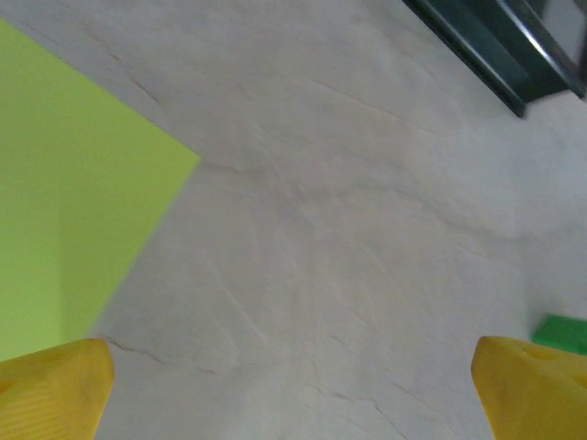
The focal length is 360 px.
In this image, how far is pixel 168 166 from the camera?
0.503ft

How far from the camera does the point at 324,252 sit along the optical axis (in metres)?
0.186

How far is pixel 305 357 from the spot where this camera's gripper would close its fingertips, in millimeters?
91

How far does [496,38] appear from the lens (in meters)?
0.227

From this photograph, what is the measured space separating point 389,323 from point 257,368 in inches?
3.21

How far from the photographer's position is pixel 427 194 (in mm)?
224

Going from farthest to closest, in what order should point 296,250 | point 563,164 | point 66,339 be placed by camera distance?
point 563,164, point 296,250, point 66,339

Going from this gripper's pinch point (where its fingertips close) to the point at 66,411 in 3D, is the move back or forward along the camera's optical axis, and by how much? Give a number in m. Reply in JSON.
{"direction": "back", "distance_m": 0.017}

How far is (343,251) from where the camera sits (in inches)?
7.56

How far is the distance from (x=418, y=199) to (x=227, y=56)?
0.446ft

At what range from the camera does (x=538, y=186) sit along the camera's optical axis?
0.282 metres

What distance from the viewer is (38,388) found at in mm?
68

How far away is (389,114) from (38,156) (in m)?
0.177

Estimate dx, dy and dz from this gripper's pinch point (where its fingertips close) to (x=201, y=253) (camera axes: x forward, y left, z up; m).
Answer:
(0.065, 0.039, 0.021)

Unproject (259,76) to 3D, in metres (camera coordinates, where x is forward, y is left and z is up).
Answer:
(0.175, 0.014, 0.071)

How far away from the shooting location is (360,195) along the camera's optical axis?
200 millimetres

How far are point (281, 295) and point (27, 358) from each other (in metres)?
0.110

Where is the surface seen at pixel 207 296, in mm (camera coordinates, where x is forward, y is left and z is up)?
(158, 35, -33)

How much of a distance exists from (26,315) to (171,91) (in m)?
0.104

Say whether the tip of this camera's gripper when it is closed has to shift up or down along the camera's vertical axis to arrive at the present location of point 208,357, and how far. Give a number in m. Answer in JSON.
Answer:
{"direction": "down", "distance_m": 0.024}

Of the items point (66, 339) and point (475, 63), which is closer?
point (66, 339)

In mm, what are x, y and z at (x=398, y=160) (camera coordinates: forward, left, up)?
(214, -66, 36)

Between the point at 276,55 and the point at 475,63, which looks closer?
the point at 276,55

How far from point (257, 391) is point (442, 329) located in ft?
0.409

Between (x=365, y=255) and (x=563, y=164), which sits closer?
(x=365, y=255)

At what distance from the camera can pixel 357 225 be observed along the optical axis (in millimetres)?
197

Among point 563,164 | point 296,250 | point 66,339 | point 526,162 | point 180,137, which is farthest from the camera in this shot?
point 563,164
